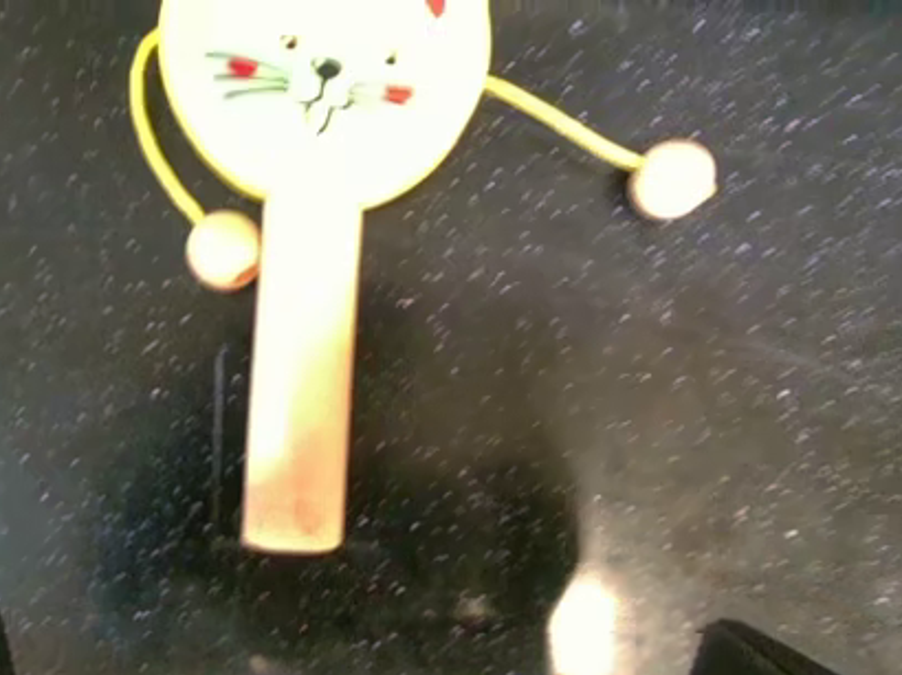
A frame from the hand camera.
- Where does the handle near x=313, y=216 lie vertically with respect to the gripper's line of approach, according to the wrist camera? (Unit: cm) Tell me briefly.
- You need 4.7cm up.
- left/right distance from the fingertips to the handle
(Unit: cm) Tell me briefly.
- Estimate: 0.7cm left.
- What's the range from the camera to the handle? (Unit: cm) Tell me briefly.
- It's about 10.9cm away.
